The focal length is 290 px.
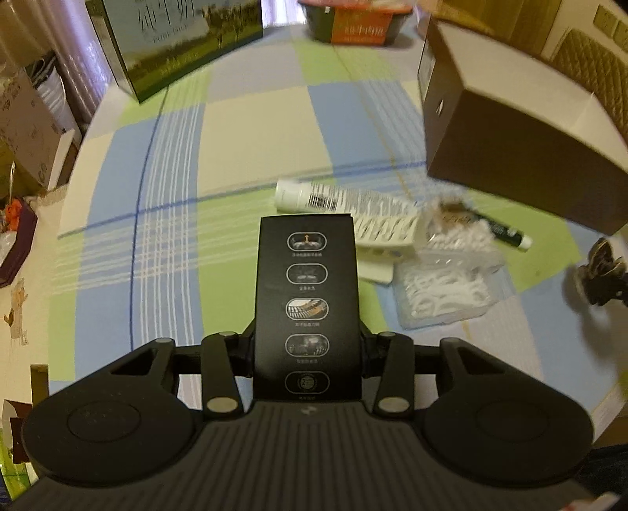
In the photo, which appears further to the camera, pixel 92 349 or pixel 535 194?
pixel 535 194

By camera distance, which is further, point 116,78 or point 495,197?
point 116,78

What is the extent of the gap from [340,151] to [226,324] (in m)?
0.213

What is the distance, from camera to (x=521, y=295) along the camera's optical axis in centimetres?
23.0

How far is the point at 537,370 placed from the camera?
0.194 metres

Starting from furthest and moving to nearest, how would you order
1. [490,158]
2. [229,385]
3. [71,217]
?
[71,217], [490,158], [229,385]

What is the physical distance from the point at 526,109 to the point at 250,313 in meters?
0.298

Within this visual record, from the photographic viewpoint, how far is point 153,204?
0.278m

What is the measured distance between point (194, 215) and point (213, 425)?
0.249 metres

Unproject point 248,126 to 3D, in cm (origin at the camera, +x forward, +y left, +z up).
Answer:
(32.8, 7.3, 14.9)

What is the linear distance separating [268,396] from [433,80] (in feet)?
1.196

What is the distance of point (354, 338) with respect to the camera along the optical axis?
117 mm

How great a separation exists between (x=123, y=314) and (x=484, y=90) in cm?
37.3

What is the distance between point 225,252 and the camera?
25.5 centimetres

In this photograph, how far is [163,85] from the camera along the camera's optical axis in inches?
14.55

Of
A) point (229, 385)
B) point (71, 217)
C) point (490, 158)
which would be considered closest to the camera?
point (229, 385)

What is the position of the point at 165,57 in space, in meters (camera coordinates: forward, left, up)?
(0.335, 0.217, 0.291)

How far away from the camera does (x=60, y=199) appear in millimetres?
626

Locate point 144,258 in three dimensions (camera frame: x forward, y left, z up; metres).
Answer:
(0.251, 0.158, -0.008)

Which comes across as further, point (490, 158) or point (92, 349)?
point (490, 158)

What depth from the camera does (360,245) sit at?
21.3cm

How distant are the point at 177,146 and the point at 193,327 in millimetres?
220

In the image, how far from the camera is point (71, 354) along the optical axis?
0.202 m
